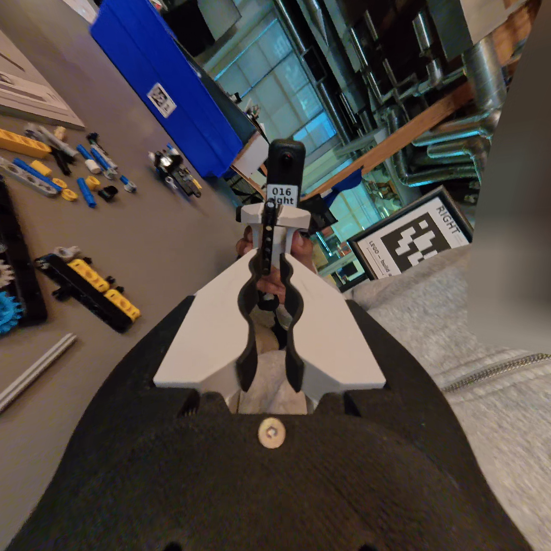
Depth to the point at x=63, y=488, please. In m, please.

That's 0.045 m.

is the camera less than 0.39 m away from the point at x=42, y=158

Yep.

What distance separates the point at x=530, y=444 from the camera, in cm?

It's about 14.0 cm away.

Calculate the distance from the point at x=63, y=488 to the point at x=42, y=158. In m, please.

About 0.205 m apart.

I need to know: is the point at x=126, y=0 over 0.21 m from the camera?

Yep.

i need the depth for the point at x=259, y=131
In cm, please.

Somewhere near 45.8 cm.

